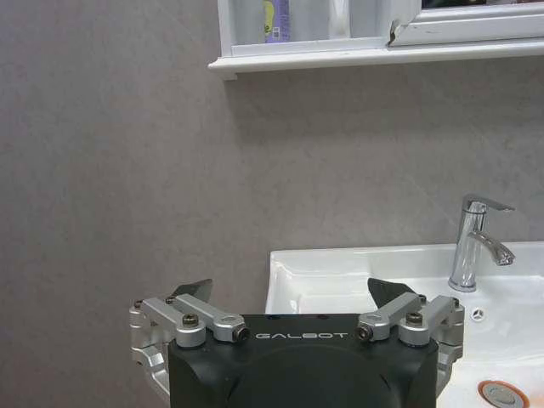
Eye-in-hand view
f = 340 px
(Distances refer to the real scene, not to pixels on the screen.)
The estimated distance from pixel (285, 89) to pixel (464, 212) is 42.0 cm.
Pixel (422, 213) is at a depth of 71.6 cm.
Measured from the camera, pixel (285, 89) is 66.4 cm away.
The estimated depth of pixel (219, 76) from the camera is 66.2 cm.
